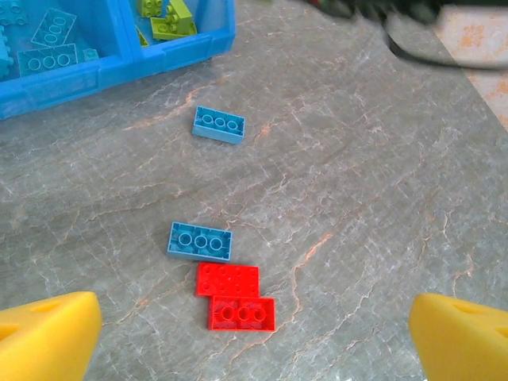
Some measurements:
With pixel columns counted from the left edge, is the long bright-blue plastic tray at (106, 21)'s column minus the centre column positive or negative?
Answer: negative
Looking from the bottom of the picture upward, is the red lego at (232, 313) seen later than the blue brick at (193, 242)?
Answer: no
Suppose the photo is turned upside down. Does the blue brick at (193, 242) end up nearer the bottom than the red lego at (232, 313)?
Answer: yes
